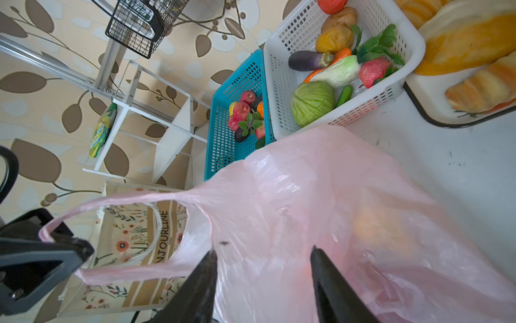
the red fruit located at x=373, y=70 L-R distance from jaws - Right: 19.8 cm.
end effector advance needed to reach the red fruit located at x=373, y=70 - 28.9 cm.
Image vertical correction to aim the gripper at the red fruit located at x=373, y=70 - Up.
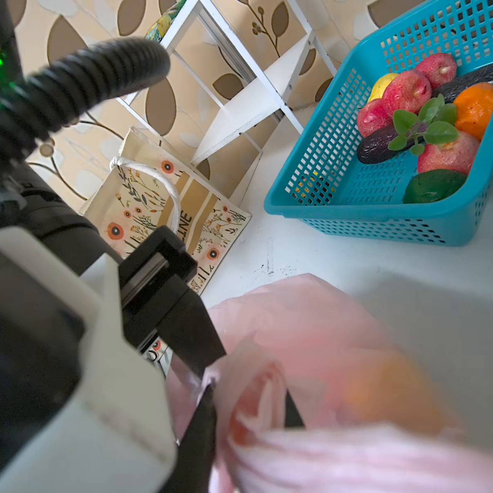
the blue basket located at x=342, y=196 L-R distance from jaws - Right: 16.4 cm.
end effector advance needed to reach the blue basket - 36.9 cm.
